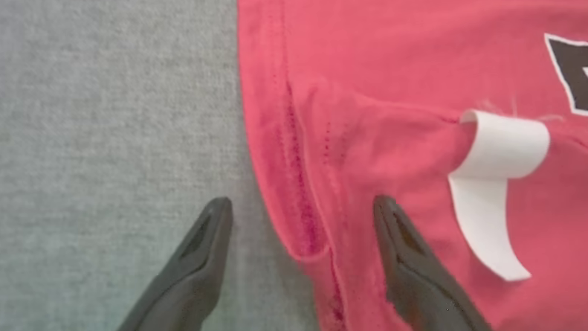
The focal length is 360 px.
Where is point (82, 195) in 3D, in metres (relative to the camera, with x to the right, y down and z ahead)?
(-0.058, 0.008, 0.100)

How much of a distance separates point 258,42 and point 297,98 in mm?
29

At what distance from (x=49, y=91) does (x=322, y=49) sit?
0.299ft

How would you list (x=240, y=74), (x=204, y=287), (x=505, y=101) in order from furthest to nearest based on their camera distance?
1. (x=505, y=101)
2. (x=240, y=74)
3. (x=204, y=287)

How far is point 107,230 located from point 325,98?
74mm

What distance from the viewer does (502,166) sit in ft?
0.397

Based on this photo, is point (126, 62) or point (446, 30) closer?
point (126, 62)

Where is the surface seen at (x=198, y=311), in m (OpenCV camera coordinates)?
(-0.020, 0.030, 0.075)

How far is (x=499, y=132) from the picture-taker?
11.4 centimetres

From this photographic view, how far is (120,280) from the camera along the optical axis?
95 mm

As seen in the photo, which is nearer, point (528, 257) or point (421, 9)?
point (528, 257)

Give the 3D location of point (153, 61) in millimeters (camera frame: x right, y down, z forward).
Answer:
(-46, -34, 120)

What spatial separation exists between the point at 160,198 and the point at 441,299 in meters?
0.077

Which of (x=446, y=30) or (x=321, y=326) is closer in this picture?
(x=321, y=326)

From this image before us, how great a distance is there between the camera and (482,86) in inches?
5.87

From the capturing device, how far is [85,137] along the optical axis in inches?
4.18

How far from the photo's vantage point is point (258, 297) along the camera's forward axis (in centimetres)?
10.1

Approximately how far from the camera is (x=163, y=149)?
110 millimetres

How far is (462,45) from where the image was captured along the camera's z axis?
157mm

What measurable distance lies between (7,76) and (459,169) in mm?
144

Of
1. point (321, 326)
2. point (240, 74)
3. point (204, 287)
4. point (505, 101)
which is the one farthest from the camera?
point (505, 101)

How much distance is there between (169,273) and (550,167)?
0.130 m

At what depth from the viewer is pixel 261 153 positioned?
11.1 centimetres
